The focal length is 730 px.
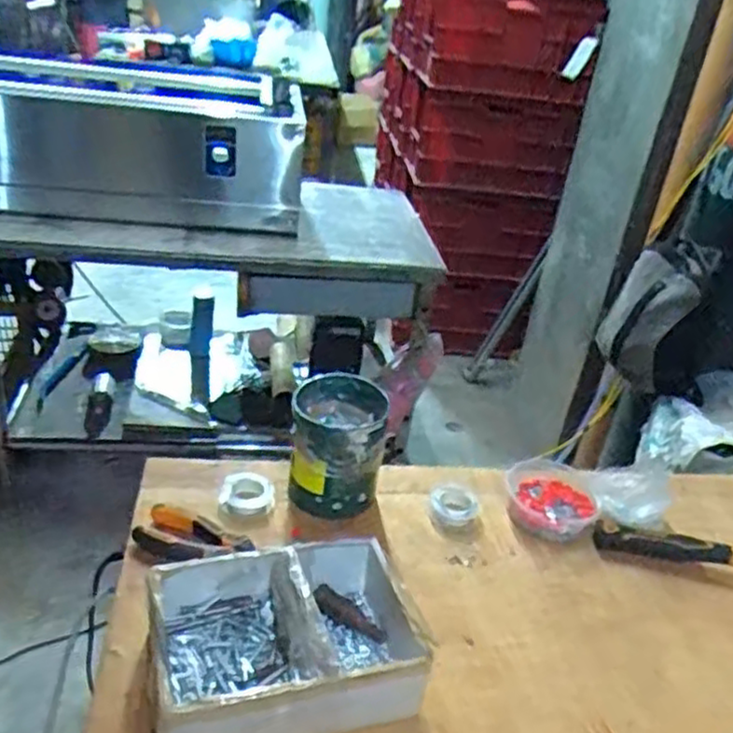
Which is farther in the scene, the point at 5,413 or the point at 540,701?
the point at 5,413

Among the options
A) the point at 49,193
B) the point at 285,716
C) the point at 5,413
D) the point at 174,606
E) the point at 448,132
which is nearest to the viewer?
the point at 285,716

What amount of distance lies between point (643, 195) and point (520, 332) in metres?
0.822

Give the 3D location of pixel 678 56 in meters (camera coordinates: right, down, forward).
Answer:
(0.771, -0.766, 1.811)

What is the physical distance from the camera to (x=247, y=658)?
0.651 m

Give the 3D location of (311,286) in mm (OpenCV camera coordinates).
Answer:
(-126, -184, 1692)

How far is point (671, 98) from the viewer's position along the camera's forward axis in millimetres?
1831

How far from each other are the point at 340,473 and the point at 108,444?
119.3cm

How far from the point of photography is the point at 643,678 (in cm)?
70.8

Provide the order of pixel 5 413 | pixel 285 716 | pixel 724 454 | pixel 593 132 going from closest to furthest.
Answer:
pixel 285 716
pixel 724 454
pixel 5 413
pixel 593 132

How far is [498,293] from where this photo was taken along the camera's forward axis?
2.787m

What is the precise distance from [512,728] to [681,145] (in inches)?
61.42

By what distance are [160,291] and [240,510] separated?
1.984 m

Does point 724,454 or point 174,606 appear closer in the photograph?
point 174,606

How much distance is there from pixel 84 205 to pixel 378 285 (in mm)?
701

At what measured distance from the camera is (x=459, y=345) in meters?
2.753

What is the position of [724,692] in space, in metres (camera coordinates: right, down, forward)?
(0.340, 0.310, 0.697)

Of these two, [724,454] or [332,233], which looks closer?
[724,454]

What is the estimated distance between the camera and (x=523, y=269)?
106.91 inches

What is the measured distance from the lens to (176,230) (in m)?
1.731

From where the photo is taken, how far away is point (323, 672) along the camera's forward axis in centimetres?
57.7

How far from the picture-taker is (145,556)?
2.479 feet

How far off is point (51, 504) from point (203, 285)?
1.094 m
